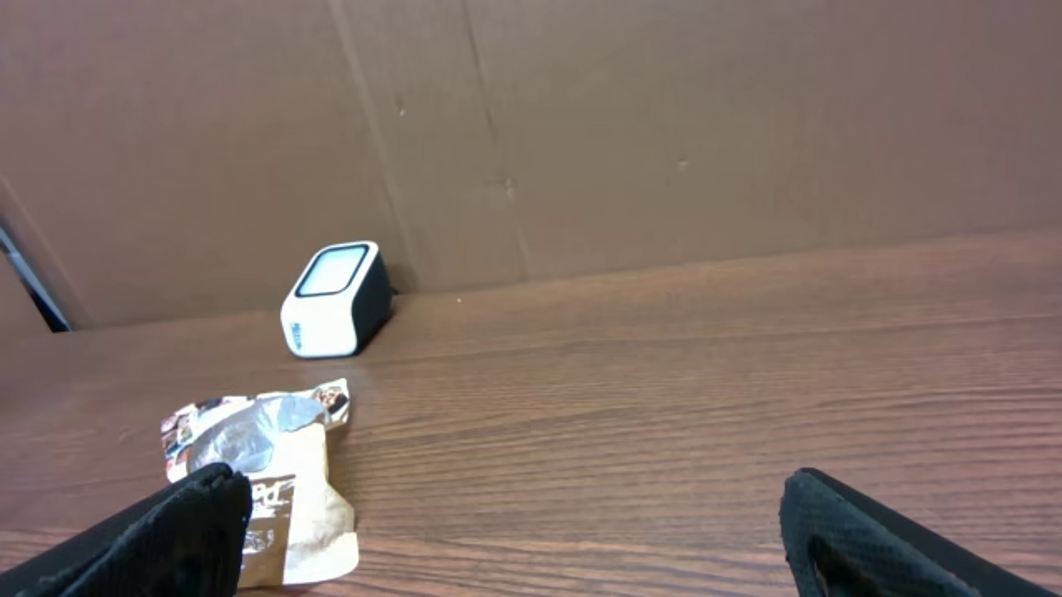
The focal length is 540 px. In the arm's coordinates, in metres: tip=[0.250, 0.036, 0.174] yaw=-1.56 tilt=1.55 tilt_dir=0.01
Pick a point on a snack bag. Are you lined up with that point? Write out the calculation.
Snack bag: at (253, 431)
Going straight down, the gripper lands: below the picture
Error right in the picture ≈ -0.236 m
Error up in the picture ≈ 0.240 m
Picture right, in the arm's axes = (cos(yaw), sin(yaw)) = (cos(-1.56), sin(-1.56)) = (0.011, -1.000)
Picture up, in the arm's axes = (-sin(yaw), cos(yaw)) = (1.000, 0.011)
Move = error right × picture right + error up × picture up = -0.236 × (0.011, -1.000) + 0.240 × (1.000, 0.011) = (0.237, 0.239) m
New position = tip + move = (0.250, 0.036) + (0.237, 0.239) = (0.487, 0.275) m
Length of the move = √(0.237² + 0.239²) = 0.337 m
Lined up (within 0.02 m)? 0.337 ≥ 0.02, so no
